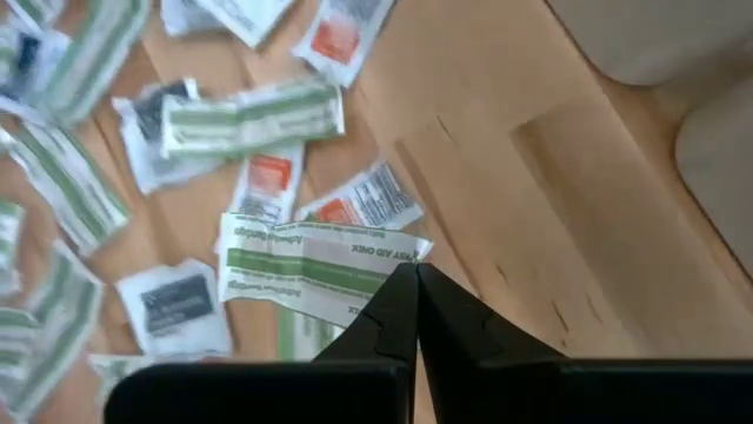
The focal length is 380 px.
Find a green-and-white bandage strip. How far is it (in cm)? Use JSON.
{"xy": [314, 266], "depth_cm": 17.5}
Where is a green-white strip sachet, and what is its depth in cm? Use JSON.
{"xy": [288, 112], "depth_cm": 17.9}
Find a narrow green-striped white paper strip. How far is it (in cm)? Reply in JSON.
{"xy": [64, 172], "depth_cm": 19.9}
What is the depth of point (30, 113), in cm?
20.4
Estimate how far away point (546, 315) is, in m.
0.160
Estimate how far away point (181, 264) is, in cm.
18.6
